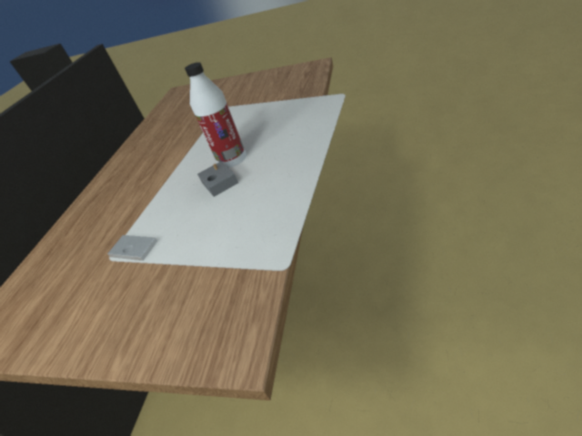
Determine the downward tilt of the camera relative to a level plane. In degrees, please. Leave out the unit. 41
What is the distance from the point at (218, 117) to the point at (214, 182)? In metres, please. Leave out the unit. 0.119
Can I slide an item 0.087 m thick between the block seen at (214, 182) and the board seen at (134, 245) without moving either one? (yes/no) Yes.
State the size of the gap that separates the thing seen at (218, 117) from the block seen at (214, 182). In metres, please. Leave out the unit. 0.007
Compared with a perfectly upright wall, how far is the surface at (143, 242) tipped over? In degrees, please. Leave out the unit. 90
